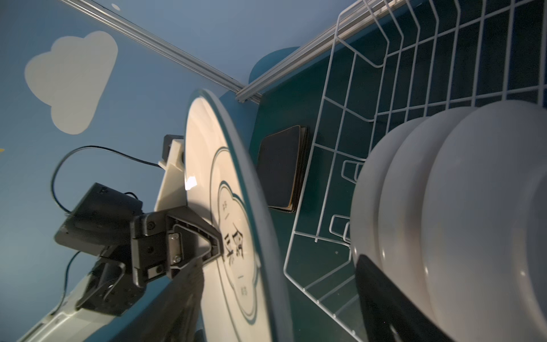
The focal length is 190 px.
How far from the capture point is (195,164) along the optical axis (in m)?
0.187

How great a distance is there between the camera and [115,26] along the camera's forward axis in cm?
62.0

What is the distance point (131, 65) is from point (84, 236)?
0.636 meters

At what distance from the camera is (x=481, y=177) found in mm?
121

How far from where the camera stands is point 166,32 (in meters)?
0.640

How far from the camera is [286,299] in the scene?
0.073 m

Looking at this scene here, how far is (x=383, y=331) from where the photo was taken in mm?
71

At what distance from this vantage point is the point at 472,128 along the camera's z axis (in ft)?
0.440

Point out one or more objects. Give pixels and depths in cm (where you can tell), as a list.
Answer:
- rack [313,144]
- square plates [281,169]: 52.1 cm
- racked plates [444,192]: 12.4 cm

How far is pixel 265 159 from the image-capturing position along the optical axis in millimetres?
602

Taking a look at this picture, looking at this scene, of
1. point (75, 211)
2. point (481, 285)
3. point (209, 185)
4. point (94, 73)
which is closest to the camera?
point (481, 285)

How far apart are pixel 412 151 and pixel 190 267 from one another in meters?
0.167

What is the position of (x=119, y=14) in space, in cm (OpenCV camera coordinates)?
(-49.9, -42.2, 61.0)

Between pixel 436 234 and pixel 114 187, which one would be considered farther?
pixel 114 187

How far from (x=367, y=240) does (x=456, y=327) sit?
6.2 cm

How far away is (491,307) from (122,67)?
90.4cm

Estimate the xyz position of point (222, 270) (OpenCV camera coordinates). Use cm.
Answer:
(-4.6, 9.4, 16.9)

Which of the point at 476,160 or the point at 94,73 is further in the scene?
the point at 94,73
